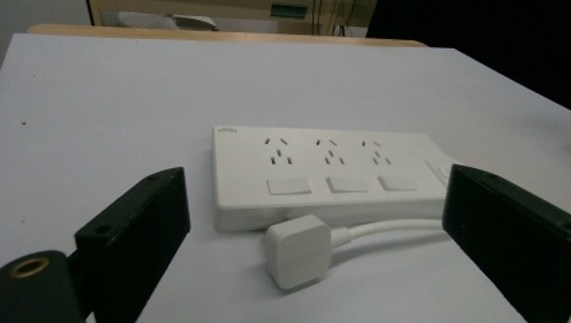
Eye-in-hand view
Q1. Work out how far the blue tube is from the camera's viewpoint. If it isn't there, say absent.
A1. absent

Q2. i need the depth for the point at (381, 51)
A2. Somewhere near 55.8 centimetres.

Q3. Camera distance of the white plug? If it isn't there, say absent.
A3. 16.2 centimetres from the camera.

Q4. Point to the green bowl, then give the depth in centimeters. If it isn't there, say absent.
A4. absent

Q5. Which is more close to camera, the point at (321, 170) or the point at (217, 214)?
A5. the point at (217, 214)

